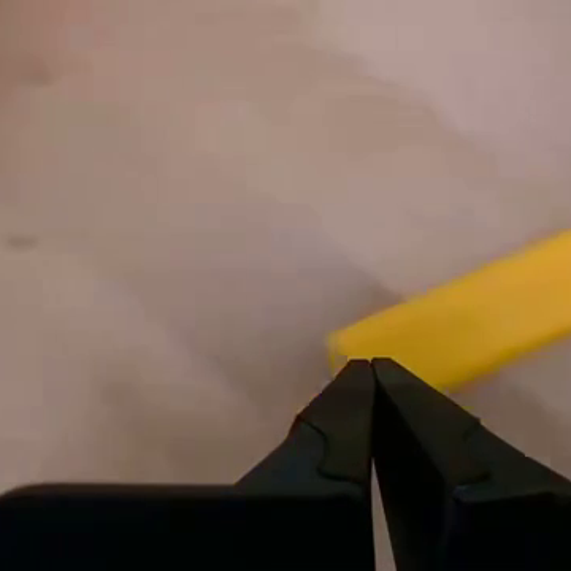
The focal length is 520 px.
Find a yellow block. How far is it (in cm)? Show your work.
Pixel: (546, 292)
Opposite edges: (467, 277), (505, 362)
Size in pixels = √((505 - 467)² + (362 - 277)²) = 93 px
Actual size ≈ 2.3 cm
Depth = focal length · actual size / size in pixels = 520 · 2.3 / 93 = 12.9 cm
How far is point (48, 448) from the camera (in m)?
0.149
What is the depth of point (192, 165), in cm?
15.2
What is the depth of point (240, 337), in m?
0.146
